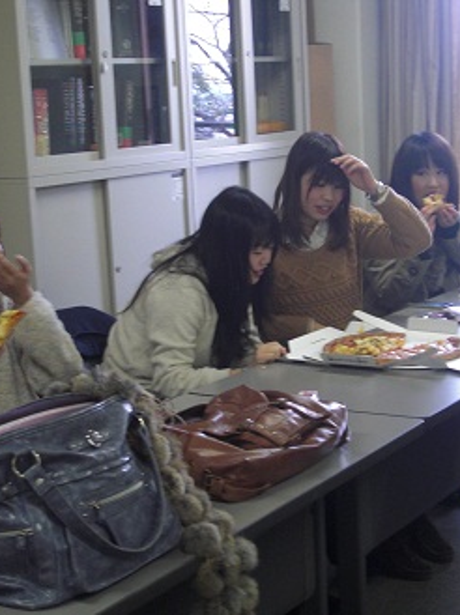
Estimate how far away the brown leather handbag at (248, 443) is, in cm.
241.2
